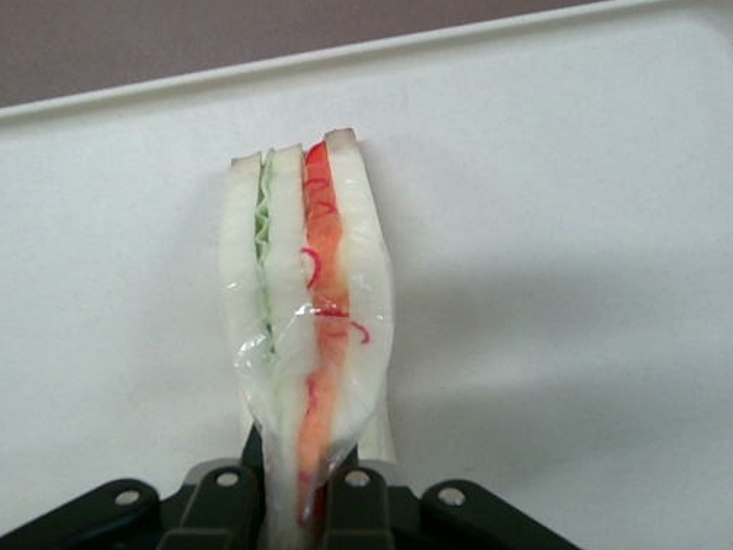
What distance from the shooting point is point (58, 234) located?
219mm

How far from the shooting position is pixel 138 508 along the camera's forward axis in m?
0.107

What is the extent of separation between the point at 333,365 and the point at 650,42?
0.603 feet

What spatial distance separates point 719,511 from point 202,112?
0.268 meters

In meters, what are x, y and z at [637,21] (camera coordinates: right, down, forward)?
(0.106, -0.099, 0.218)

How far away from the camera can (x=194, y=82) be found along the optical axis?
212mm

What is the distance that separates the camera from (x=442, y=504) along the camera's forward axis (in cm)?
10.9

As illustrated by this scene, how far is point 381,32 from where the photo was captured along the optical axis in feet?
0.711

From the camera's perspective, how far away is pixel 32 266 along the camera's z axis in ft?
0.723

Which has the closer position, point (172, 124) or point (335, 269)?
point (335, 269)

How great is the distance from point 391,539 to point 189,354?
154 mm

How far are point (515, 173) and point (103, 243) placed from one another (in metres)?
0.166

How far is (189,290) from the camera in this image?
22.4 cm

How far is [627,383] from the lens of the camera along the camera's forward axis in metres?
0.235

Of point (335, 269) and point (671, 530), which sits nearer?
point (335, 269)

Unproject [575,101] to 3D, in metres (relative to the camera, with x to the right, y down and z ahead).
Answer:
(0.082, -0.068, 0.221)
